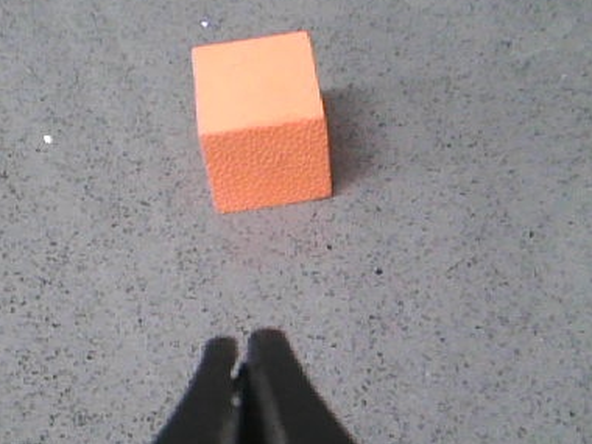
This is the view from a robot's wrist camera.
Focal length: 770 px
[request] How far away along the pointing direction is the orange cube from the gripper fingertips, in mm? Leave out the unit.
[reply] 243
[request] pointing line of jaws within 43 mm of the orange cube
Yes or no?
[reply] Yes.
